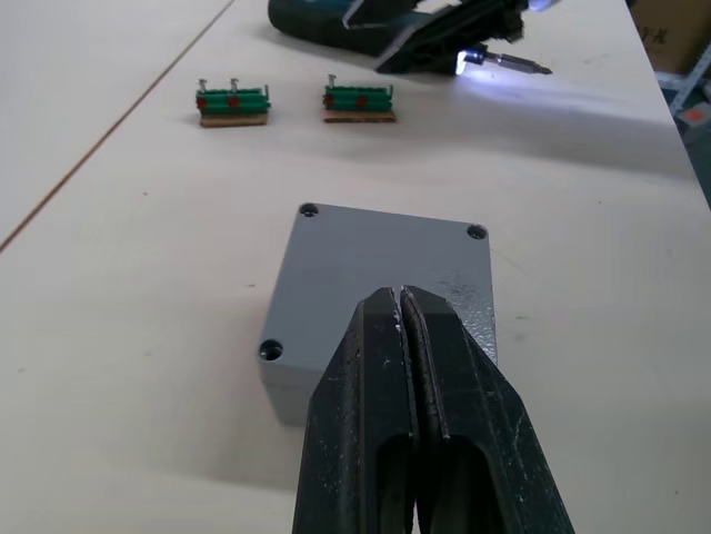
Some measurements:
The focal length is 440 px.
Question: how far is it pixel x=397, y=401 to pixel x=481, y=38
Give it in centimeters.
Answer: 30.8 cm

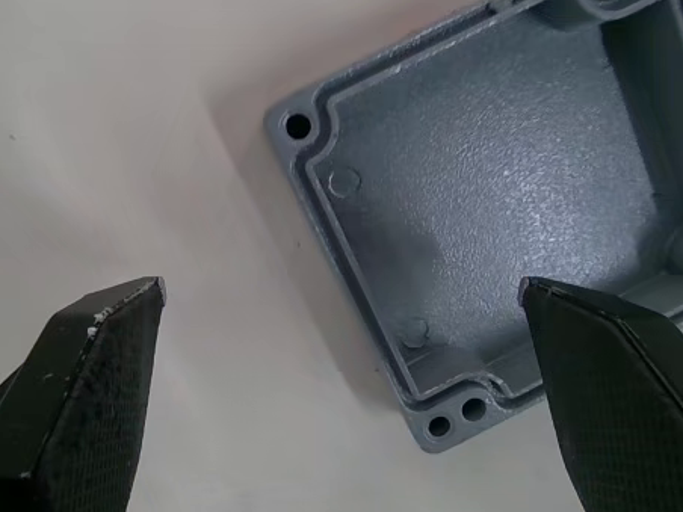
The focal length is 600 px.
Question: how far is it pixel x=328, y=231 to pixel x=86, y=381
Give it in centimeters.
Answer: 5.3 cm

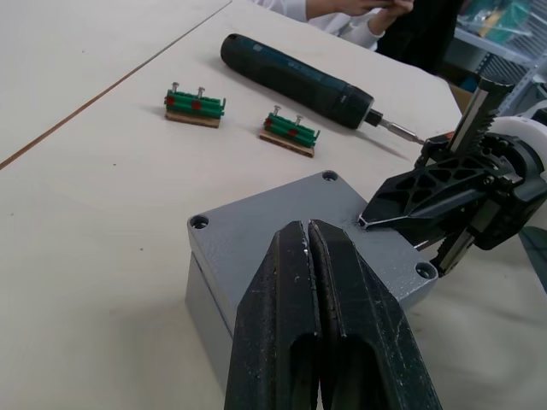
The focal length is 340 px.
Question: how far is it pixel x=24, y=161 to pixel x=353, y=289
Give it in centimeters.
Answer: 21.8 cm

